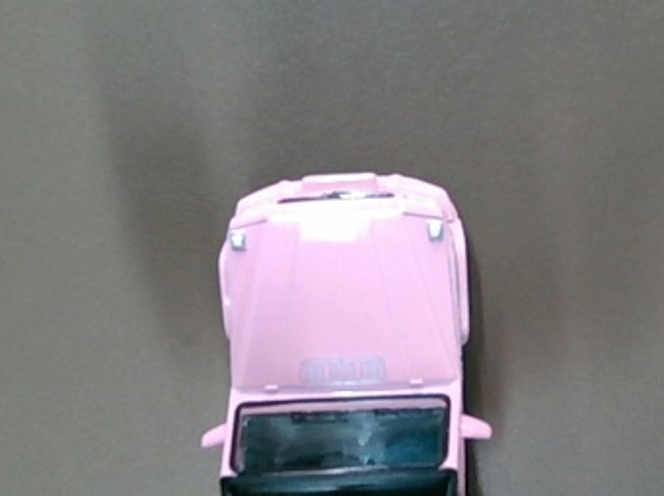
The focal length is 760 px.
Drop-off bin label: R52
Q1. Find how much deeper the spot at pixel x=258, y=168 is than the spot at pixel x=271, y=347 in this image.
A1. 2.5 cm

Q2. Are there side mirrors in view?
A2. Yes, a side mirror sticks out on each side of the vehicle.

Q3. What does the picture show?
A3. It shows the front part of a pink toy off-road vehicle from above on a plain surface.

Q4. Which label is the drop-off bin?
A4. The drop-off bin is labelled R52.

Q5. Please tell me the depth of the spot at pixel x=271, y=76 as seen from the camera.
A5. 16.9 cm

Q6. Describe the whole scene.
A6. A pink toy vehicle is seen from above on a plain grey-brown surface. Its hood points toward the top of the photo, and its rear is cut off by the bottom edge. Soft shadows fall on the surface around it.

